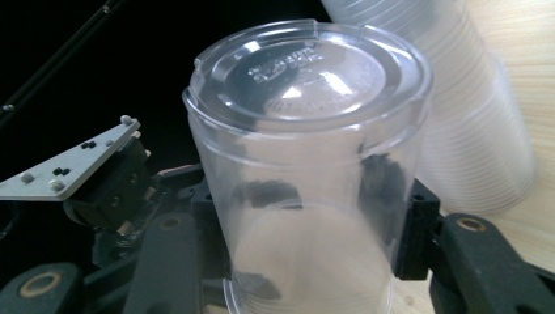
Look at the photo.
distance camera the point at x=494, y=102
(A) 8.4 centimetres
(B) 14.7 centimetres
Answer: (B)
Camera distance of the point at x=457, y=153?
(A) 33.3 centimetres
(B) 16.1 centimetres
Answer: (B)
distance camera the point at x=520, y=148
(A) 3.0 centimetres
(B) 5.3 centimetres
(C) 9.5 centimetres
(D) 16.8 centimetres
Answer: (D)
